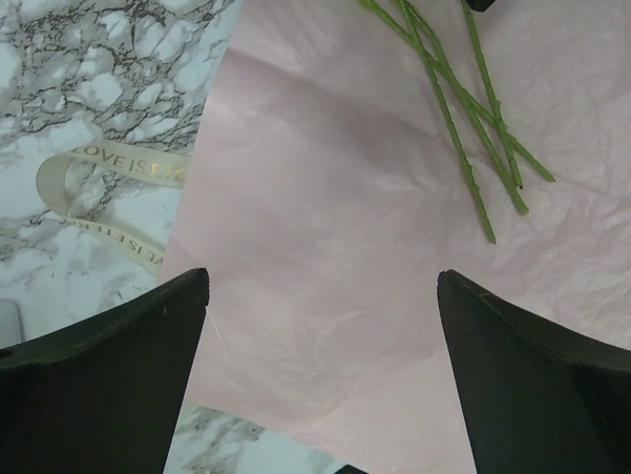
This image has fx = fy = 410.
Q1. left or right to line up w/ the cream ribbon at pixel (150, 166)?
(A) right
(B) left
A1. (B) left

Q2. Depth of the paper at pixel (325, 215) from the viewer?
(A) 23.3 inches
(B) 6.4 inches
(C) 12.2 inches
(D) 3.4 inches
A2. (C) 12.2 inches

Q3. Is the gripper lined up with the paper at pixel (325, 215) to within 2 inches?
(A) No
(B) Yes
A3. (A) No

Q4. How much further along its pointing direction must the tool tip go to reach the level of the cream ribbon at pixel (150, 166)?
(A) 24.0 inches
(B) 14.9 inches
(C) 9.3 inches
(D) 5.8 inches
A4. (D) 5.8 inches

